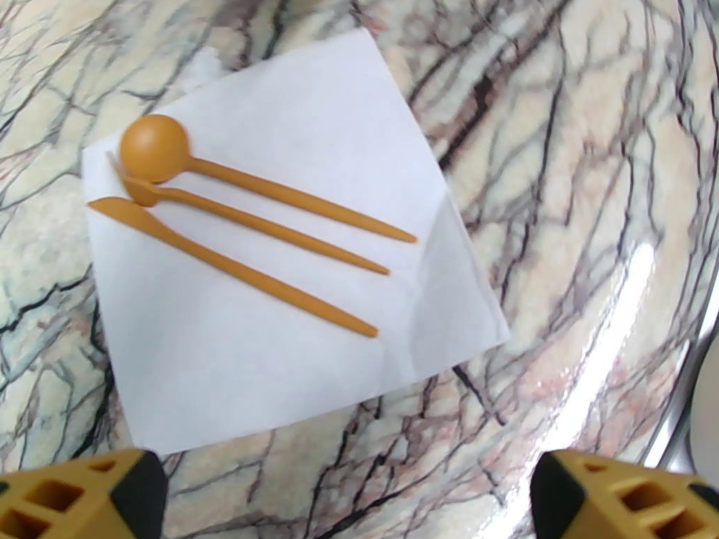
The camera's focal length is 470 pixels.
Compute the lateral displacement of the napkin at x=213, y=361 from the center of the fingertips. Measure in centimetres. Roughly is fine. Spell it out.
left six centimetres
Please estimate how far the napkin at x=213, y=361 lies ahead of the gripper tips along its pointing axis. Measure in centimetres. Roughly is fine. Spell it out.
eleven centimetres
